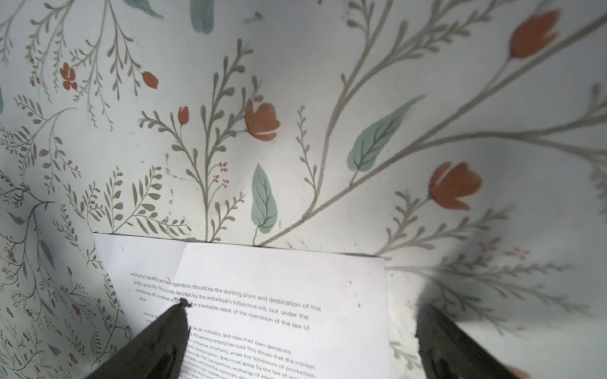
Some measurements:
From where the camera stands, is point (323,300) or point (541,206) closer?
Point (541,206).
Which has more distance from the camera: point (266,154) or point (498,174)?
Point (266,154).
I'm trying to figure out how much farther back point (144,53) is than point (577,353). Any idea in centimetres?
2.9 cm.
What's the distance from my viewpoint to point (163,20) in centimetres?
9.9 cm.
